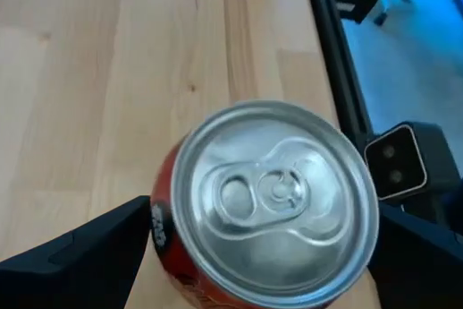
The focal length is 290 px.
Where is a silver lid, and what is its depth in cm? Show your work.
Location: (275, 202)
Endpoints: (172, 205), (376, 205)
Size in pixels = 376 − 172 = 204 px
Real size ≈ 5.4 cm
Distance from the camera = focal length × real size / size in pixels = 290 × 5.4 / 204 = 7.7 cm
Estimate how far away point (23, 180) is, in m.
0.180
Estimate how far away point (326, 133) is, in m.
0.085
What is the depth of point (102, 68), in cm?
22.4
